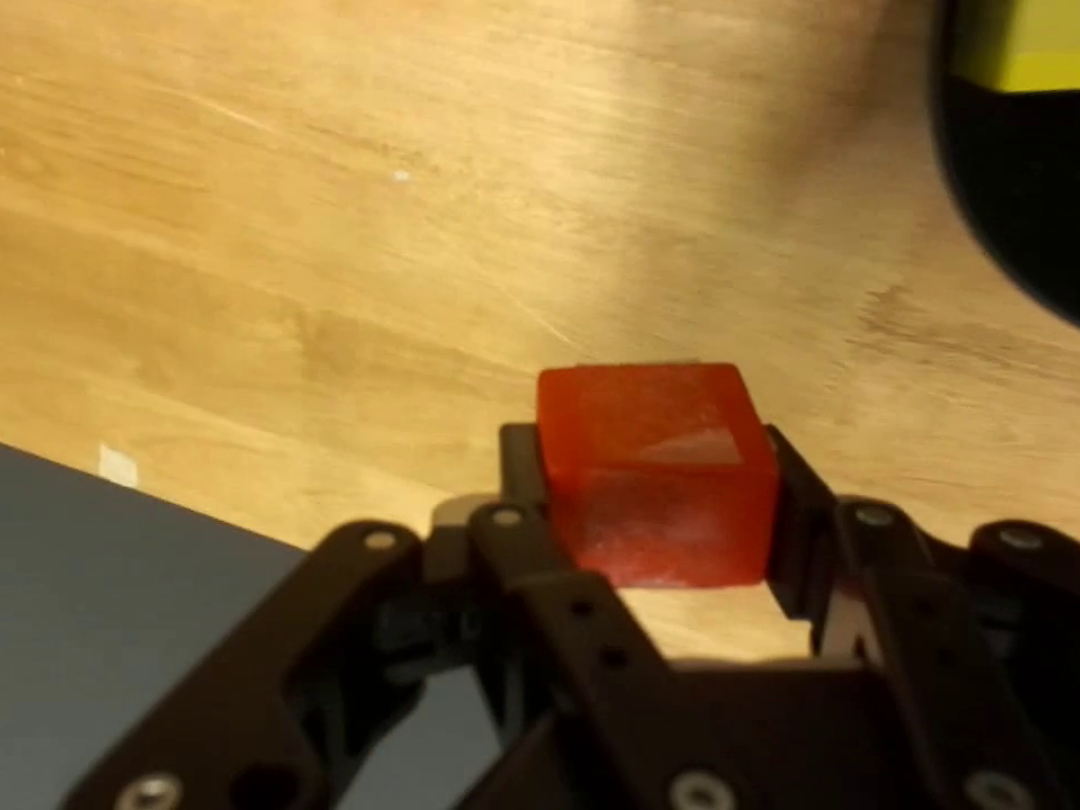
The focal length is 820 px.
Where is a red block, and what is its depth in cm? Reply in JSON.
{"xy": [656, 474], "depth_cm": 13.7}
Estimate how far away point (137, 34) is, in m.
0.309
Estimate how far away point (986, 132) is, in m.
0.210
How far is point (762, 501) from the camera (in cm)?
14.0
